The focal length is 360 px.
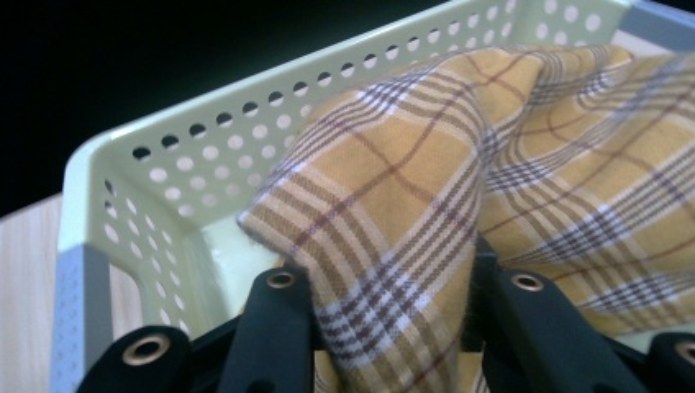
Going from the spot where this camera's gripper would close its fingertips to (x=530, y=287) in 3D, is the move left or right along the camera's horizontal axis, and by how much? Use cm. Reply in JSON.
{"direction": "right", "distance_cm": 2.7}

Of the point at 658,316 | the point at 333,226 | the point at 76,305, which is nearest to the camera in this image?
the point at 333,226

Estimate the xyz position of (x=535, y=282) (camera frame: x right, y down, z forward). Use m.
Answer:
(0.039, 0.017, 0.072)

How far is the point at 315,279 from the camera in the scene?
7.1 centimetres

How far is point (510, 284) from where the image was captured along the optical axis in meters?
0.071

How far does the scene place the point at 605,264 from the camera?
0.092 meters

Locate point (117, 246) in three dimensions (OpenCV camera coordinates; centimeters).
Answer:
(-9.7, 2.1, 15.0)

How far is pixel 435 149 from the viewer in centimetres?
7.9

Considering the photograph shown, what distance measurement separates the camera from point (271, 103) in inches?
7.86

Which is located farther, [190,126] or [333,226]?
[190,126]

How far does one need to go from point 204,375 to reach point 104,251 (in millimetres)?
105

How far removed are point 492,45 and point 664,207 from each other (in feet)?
0.651

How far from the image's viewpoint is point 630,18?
0.630ft

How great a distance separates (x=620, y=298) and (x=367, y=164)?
0.080m

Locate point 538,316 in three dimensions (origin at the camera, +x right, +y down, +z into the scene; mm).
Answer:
(33, 21, 61)

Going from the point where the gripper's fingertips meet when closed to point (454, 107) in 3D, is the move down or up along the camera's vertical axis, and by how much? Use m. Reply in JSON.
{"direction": "up", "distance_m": 0.030}

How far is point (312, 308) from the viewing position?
6.8 centimetres

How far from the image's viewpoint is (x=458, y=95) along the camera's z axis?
0.086 metres

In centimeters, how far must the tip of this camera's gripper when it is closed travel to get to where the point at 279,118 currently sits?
11.9

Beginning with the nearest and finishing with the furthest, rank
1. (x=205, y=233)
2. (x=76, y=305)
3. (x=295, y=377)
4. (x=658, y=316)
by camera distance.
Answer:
(x=295, y=377), (x=658, y=316), (x=76, y=305), (x=205, y=233)

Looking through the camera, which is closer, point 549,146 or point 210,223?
point 549,146

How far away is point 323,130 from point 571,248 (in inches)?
2.82

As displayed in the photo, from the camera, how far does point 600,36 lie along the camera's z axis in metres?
0.208

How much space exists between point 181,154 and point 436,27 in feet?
0.552

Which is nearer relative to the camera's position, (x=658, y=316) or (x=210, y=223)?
(x=658, y=316)

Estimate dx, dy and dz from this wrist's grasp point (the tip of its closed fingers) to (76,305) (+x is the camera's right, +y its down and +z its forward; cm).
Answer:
(-9.7, 2.7, 0.3)
